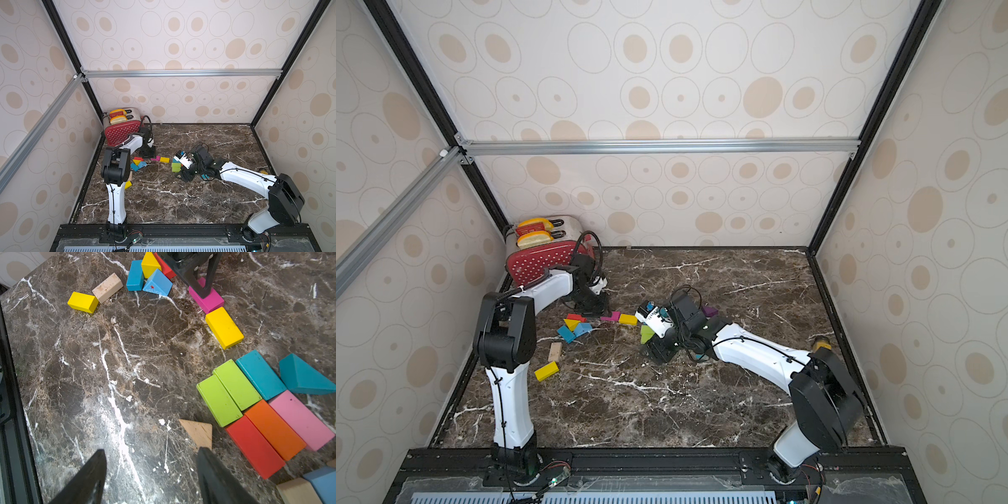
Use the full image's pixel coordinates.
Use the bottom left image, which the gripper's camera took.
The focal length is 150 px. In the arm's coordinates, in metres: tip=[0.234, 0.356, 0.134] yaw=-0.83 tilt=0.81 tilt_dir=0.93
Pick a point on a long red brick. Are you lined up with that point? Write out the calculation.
Long red brick: pixel (255, 445)
Spot straight below the gripper: (170, 439)
Error right in the picture ≈ 0.102 m
Error up in the picture ≈ -0.003 m
Picture right, in the arm's axes = (cos(yaw), sin(yaw)) = (cos(-0.83), sin(-0.83)) = (0.675, -0.738)
Picture up, in the arm's axes = (-sin(yaw), cos(yaw)) = (0.738, 0.675)
Move = error right × picture right + error up × picture up = 0.102 × (0.675, -0.738) + (-0.003) × (0.738, 0.675) = (0.067, -0.077) m
Target = tip + move = (0.234, 0.356) + (0.067, -0.077) = (0.301, 0.279) m
Length of the move = √(0.067² + (-0.077)²) = 0.102 m
Lined up (within 0.02 m)? 0.102 ≥ 0.02, so no
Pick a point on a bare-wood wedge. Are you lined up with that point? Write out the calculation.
Bare-wood wedge: pixel (198, 430)
Spot straight below the gripper: (170, 439)
Error right in the picture ≈ 0.038 m
Error up in the picture ≈ 0.012 m
Picture right, in the arm's axes = (cos(yaw), sin(yaw)) = (cos(-0.83), sin(-0.83)) = (0.675, -0.738)
Picture up, in the arm's axes = (-sin(yaw), cos(yaw)) = (0.738, 0.675)
Move = error right × picture right + error up × picture up = 0.038 × (0.675, -0.738) + 0.012 × (0.738, 0.675) = (0.035, -0.020) m
Target = tip + move = (0.234, 0.356) + (0.035, -0.020) = (0.269, 0.336) m
Length of the move = √(0.035² + (-0.020)²) = 0.040 m
Lined up (within 0.02 m)? 0.040 ≥ 0.02, so no
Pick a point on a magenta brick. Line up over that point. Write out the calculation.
Magenta brick: pixel (212, 302)
Spot straight below the gripper: (170, 439)
Error right in the picture ≈ 0.078 m
Error up in the picture ≈ 0.195 m
Picture right, in the arm's axes = (cos(yaw), sin(yaw)) = (cos(-0.83), sin(-0.83)) = (0.675, -0.738)
Picture up, in the arm's axes = (-sin(yaw), cos(yaw)) = (0.738, 0.675)
Move = error right × picture right + error up × picture up = 0.078 × (0.675, -0.738) + 0.195 × (0.738, 0.675) = (0.197, 0.074) m
Target = tip + move = (0.234, 0.356) + (0.197, 0.074) = (0.431, 0.430) m
Length of the move = √(0.197² + 0.074²) = 0.210 m
Lined up before moving (within 0.02 m)? 0.210 ≥ 0.02, so no
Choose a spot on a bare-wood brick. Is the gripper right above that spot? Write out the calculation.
Bare-wood brick: pixel (107, 288)
Spot straight below the gripper: (170, 439)
Error right in the picture ≈ -0.116 m
Error up in the picture ≈ 0.265 m
Picture right, in the arm's axes = (cos(yaw), sin(yaw)) = (cos(-0.83), sin(-0.83)) = (0.675, -0.738)
Picture up, in the arm's axes = (-sin(yaw), cos(yaw)) = (0.738, 0.675)
Move = error right × picture right + error up × picture up = -0.116 × (0.675, -0.738) + 0.265 × (0.738, 0.675) = (0.117, 0.264) m
Target = tip + move = (0.234, 0.356) + (0.117, 0.264) = (0.351, 0.620) m
Length of the move = √(0.117² + 0.264²) = 0.289 m
Lined up (within 0.02 m)? 0.289 ≥ 0.02, so no
